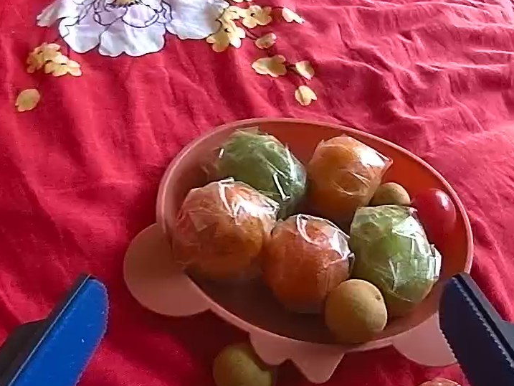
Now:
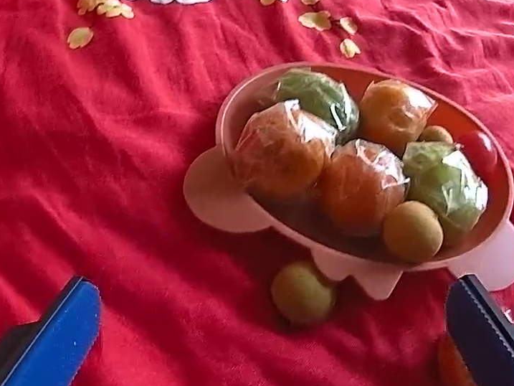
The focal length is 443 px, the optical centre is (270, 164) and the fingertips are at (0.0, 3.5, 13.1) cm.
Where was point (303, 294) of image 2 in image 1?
[241, 378]
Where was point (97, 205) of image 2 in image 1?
[42, 285]
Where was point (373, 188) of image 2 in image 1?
[314, 267]
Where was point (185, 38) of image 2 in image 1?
[132, 96]
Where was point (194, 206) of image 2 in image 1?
[133, 288]
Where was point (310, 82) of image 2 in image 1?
[254, 147]
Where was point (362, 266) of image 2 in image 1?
[301, 349]
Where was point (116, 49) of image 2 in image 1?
[61, 113]
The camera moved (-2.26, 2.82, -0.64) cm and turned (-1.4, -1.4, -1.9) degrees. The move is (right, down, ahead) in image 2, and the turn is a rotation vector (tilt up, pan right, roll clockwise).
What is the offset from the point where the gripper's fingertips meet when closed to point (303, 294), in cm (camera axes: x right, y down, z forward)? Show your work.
Same point in image 1: (241, 378)
Lens distortion: too large to triangulate
Estimated depth ≈ 16.4 cm
Right of the camera ≈ 1.3 cm
Down from the camera ≈ 5.0 cm
From the fingertips = (right, down, depth) - fingertips = (1.3, 5.0, 16.4) - (0.0, 3.5, 13.1) = (1.3, 1.5, 3.3) cm
Between the fingers? no
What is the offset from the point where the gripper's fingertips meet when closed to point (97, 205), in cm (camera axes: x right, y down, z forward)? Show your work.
Same point in image 1: (42, 285)
Lens distortion: too large to triangulate
Estimated depth ≈ 18.2 cm
Right of the camera ≈ -7.5 cm
Down from the camera ≈ 1.8 cm
From the fingertips = (right, down, depth) - fingertips = (-7.5, 1.8, 18.2) - (0.0, 3.5, 13.1) = (-7.5, -1.7, 5.1) cm
Between the fingers? no
